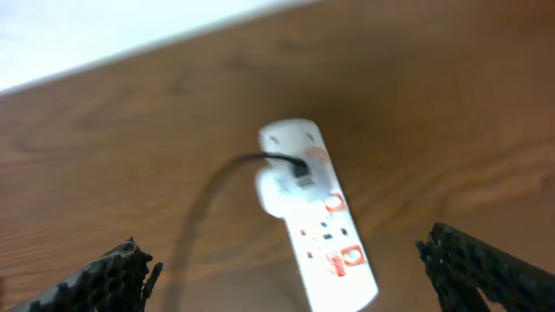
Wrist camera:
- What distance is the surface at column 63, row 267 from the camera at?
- 331 millimetres.
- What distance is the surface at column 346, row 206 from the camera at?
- 294 millimetres.
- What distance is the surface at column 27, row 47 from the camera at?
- 385 millimetres.
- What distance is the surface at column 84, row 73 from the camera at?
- 431 millimetres.
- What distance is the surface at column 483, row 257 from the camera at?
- 67 millimetres.
